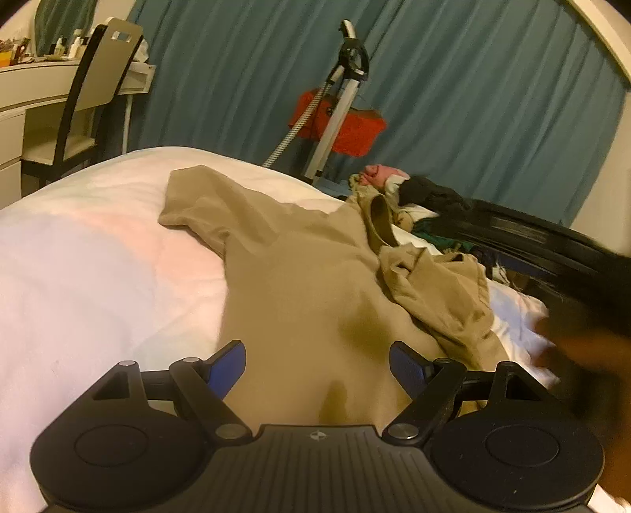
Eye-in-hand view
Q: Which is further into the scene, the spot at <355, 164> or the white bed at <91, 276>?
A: When the spot at <355, 164> and the white bed at <91, 276> are compared by camera distance, the farther is the spot at <355, 164>.
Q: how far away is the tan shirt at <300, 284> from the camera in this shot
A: The depth of the tan shirt at <300, 284> is 27.4cm.
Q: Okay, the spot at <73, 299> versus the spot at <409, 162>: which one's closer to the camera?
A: Between the spot at <73, 299> and the spot at <409, 162>, the lens is nearest to the spot at <73, 299>.
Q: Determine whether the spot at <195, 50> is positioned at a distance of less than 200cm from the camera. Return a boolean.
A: True
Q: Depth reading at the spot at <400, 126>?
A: The distance from the camera to the spot at <400, 126> comes out to 135.5cm.
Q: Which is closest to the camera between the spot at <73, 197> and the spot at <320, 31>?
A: Comparing how far the spot at <73, 197> and the spot at <320, 31> are from the camera, the nearer is the spot at <73, 197>.
